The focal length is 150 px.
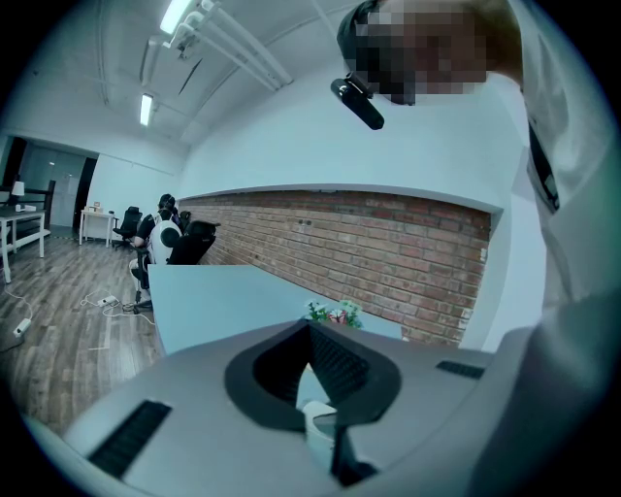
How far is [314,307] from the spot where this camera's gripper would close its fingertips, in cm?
26.3

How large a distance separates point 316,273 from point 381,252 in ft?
1.37

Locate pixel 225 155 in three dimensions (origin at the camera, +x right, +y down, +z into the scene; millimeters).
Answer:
(-1073, -1172, 1538)

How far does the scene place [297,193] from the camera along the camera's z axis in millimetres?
1072

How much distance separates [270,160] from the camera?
41.68 inches

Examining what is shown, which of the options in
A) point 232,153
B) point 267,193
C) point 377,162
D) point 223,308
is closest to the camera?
point 223,308

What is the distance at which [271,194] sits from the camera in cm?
122.0

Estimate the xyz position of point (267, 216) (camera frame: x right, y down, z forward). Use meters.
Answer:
(-0.364, -0.262, 1.219)

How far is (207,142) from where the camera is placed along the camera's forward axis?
2.18 meters

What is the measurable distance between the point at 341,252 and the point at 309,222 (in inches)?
12.19

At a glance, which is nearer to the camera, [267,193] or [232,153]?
[267,193]

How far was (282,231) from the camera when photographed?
1111 millimetres

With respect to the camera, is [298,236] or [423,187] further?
[298,236]

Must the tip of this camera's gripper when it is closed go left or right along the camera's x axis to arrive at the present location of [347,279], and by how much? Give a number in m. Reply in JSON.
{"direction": "right", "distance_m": 0.216}

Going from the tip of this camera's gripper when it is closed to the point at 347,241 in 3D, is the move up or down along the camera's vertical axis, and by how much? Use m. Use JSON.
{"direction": "up", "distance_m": 0.089}

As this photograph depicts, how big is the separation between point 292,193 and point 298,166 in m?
0.24

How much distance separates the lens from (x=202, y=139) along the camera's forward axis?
2.49 m

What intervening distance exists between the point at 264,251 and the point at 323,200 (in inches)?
25.22

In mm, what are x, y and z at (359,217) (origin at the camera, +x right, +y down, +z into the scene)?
(293, -172, 822)

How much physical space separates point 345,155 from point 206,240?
50.59 inches

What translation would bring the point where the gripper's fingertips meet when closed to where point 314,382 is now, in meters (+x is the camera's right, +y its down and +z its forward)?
(0.005, 0.269, 0.162)

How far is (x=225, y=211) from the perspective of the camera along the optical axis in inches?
64.37

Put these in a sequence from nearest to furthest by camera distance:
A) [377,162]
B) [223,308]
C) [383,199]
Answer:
[223,308]
[377,162]
[383,199]

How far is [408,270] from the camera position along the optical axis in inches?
26.12

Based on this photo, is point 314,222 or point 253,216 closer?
point 314,222

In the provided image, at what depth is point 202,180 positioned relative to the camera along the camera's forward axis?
190.7cm

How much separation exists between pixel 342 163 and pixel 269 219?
73.4 centimetres
